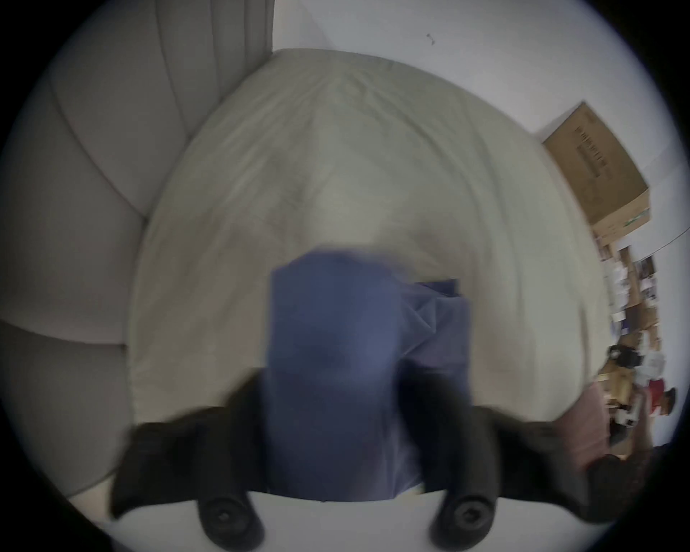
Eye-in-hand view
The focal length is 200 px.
[request] Of point (x=356, y=116) and point (x=302, y=153), which sits deeper in the scene?
[reply] point (x=356, y=116)
[request] From the camera, how far is point (x=431, y=307)?
[reply] approx. 0.184 meters
[request] I want to know how far point (x=322, y=245) is from the camera.
[reply] approx. 0.205 meters
[request] Depth reading at point (x=332, y=249)?
[reply] approx. 0.206 meters
[request] Roughly how far is point (x=325, y=221) from point (x=322, y=245) in the actual scene?
[reply] approx. 0.029 meters
